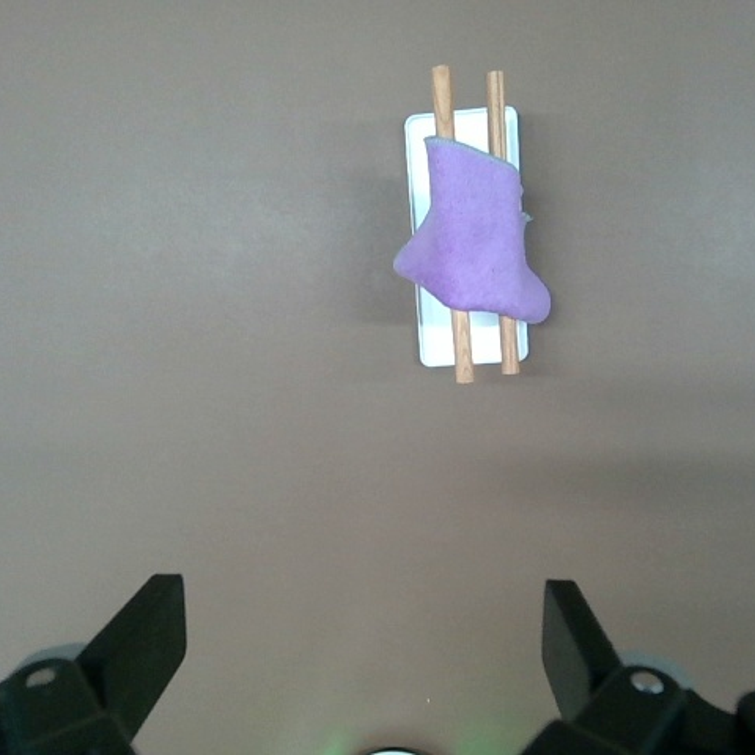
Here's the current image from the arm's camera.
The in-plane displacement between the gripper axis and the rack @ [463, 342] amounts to 5.6 centimeters right and 6.7 centimeters up.
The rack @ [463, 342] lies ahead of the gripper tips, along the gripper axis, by 32.5 centimeters.
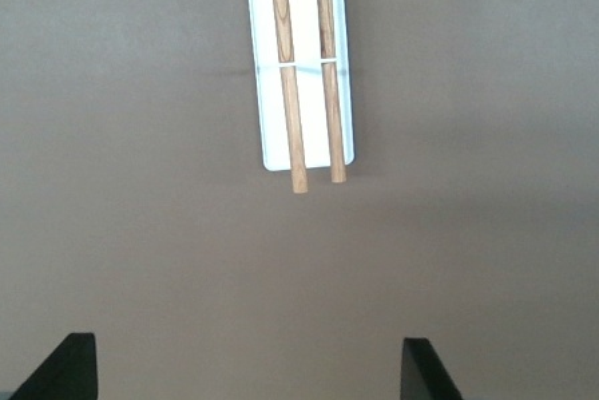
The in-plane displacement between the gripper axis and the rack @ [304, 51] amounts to 3.3 centimeters right and 15.6 centimeters up.
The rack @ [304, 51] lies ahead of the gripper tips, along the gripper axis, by 40.7 centimeters.
